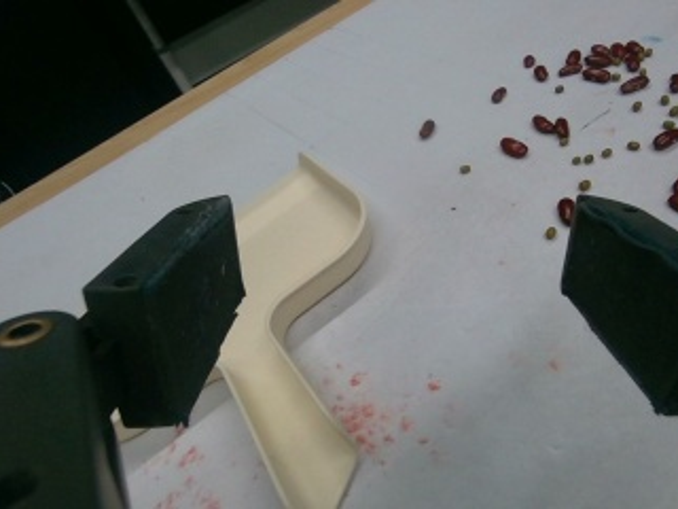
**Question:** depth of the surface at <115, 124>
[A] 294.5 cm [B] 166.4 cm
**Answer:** [B]

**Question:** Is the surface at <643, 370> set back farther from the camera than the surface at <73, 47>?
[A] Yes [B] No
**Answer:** [B]

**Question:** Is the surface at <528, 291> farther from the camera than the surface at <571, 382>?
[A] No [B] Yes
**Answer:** [B]

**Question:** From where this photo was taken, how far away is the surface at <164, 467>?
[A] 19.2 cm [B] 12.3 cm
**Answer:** [A]

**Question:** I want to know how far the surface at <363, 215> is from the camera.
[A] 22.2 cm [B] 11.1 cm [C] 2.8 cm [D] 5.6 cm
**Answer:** [A]

